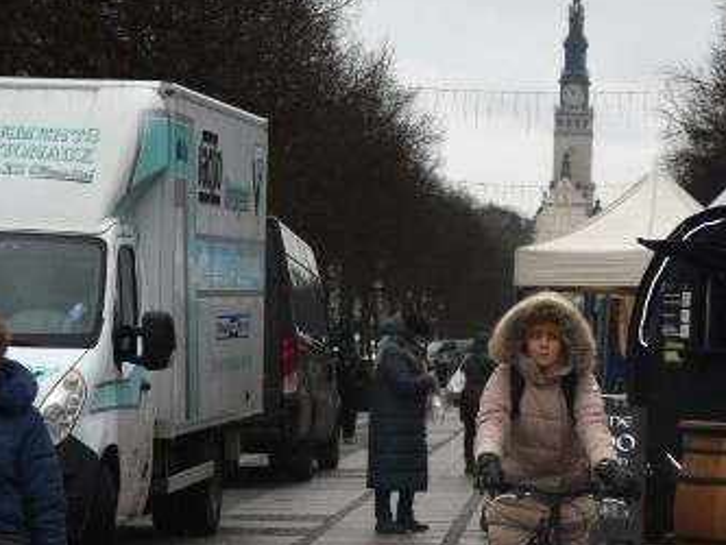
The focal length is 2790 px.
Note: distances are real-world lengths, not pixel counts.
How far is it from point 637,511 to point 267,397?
1243cm

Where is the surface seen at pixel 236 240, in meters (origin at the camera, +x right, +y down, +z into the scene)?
(-1.01, -0.25, 22.55)

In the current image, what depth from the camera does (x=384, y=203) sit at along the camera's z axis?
6759cm

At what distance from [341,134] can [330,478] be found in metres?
19.1

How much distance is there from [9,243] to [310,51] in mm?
28289

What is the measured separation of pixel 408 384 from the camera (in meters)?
22.1

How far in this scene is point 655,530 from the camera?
66.1ft

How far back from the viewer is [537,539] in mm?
10767

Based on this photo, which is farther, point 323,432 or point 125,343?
point 323,432

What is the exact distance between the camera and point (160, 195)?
64.0 ft

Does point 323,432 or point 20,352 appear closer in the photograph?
point 20,352

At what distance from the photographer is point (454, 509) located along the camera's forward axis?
26.9 metres

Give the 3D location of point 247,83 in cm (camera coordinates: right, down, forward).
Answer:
(-157, -257, 3830)

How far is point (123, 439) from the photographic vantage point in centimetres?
1836

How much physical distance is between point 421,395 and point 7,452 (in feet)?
45.4

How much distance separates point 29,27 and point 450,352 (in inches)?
2019

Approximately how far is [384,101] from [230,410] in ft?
153

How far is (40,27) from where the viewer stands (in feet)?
74.9

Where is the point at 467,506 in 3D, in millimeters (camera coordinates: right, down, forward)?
(1027, 2304, 27371)

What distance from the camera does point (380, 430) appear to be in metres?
22.7
